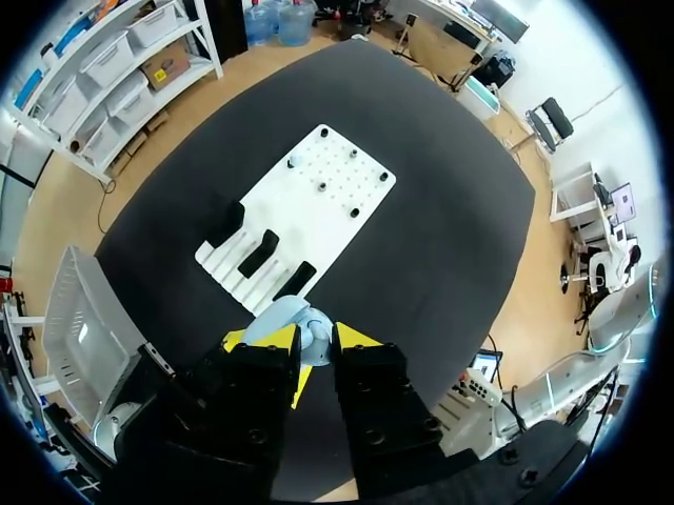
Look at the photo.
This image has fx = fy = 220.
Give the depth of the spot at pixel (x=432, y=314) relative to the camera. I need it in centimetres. About 31.6 cm.
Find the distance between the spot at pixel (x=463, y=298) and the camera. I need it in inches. Estimated at 12.9 in.
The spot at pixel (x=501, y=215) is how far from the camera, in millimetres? It's 367 mm away.
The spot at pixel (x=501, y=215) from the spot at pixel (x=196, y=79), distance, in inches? Roughly 71.2 in in a straight line.
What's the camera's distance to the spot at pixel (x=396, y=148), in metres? Roughly 0.355 m.
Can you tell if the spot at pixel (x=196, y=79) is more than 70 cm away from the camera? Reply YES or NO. YES.
